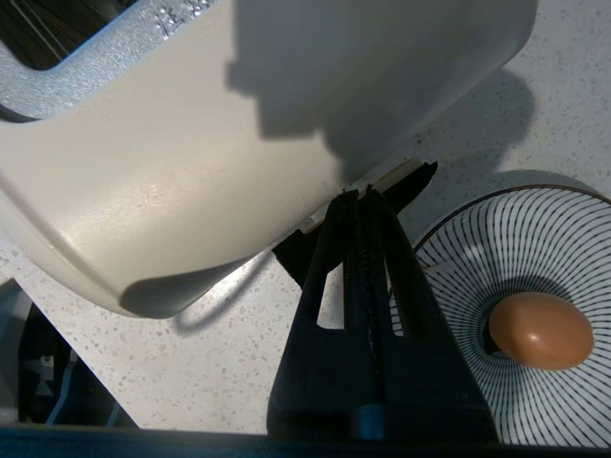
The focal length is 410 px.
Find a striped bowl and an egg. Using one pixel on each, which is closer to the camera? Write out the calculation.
Striped bowl: at (542, 239), depth ≈ 24.1 cm
Egg: at (539, 326), depth ≈ 21.7 cm
Comparison: 21.7 < 24.1
Closer: egg
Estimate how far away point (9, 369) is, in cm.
84.8
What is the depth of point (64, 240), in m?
0.07
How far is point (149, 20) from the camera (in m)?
0.07
